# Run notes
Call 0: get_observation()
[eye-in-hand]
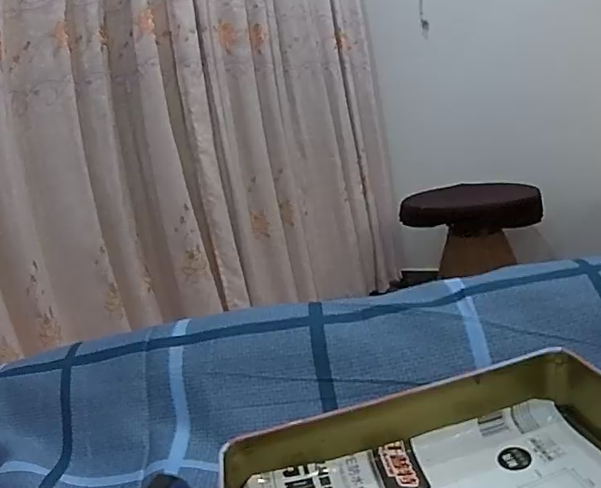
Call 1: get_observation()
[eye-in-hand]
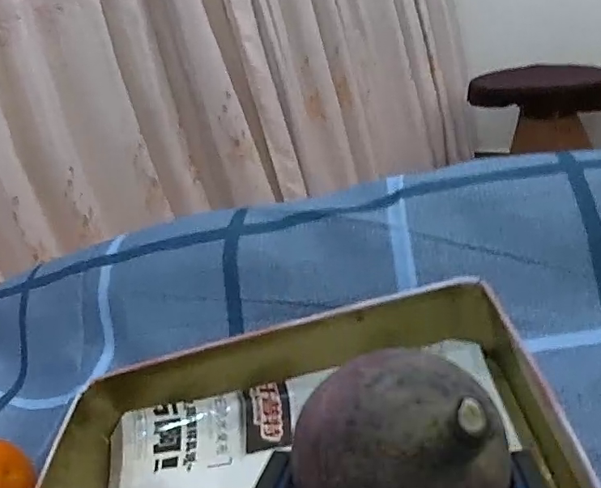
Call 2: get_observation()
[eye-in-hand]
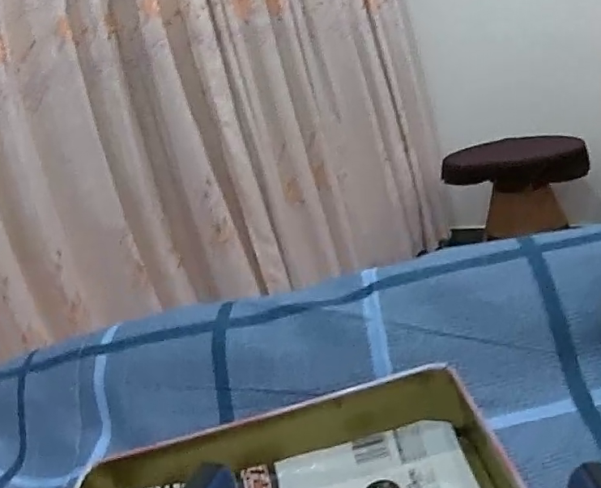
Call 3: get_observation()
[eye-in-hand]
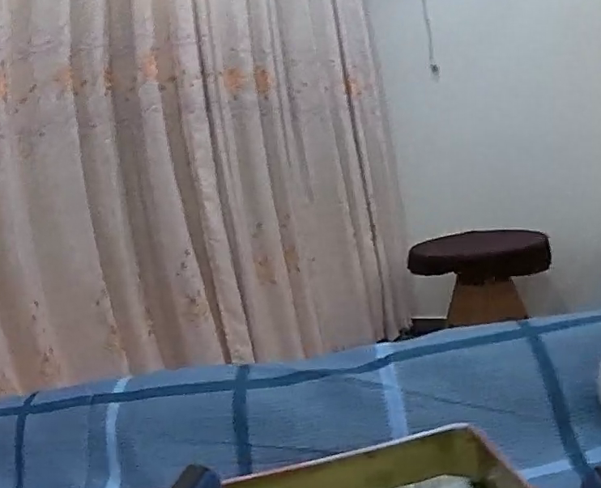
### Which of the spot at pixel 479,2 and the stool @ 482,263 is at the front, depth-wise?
That would be the stool @ 482,263.

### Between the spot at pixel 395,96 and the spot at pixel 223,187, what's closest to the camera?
Looks like the spot at pixel 223,187.

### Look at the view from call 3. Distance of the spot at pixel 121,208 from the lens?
Its depth is about 1.33 m.

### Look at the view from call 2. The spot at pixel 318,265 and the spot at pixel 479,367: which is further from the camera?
The spot at pixel 318,265, it's more distant.

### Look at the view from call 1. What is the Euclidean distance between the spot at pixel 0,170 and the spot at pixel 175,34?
I get 0.60 m.

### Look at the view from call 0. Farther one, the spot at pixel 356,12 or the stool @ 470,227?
That would be the spot at pixel 356,12.

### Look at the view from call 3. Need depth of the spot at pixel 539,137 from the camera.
2.17 m.

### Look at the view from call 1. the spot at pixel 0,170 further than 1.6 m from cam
no

